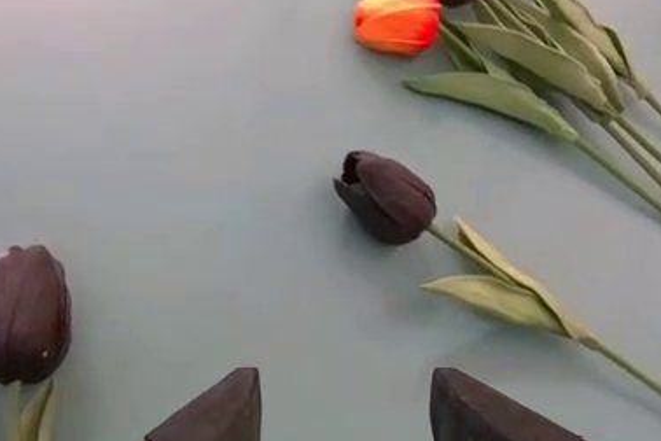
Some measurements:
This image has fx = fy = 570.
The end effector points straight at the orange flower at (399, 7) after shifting 3.8 cm to the right and 9.5 cm up.
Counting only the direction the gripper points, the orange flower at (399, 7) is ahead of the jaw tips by 21.3 cm.
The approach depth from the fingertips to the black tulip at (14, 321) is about 7.1 cm.
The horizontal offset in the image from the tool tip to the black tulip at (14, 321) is 10.3 cm to the left.
